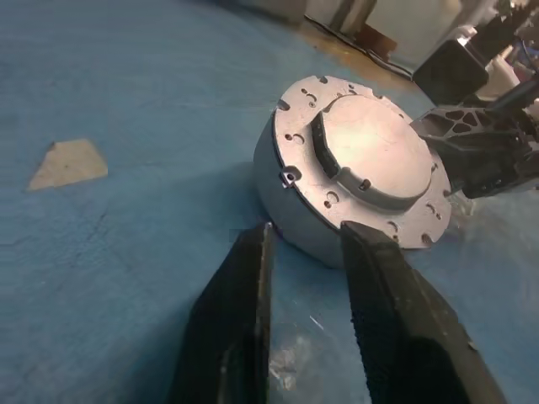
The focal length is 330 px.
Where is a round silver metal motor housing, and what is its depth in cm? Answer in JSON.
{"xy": [341, 156], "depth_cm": 13.0}
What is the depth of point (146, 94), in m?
0.198
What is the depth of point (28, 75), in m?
0.160
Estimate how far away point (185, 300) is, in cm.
10.6
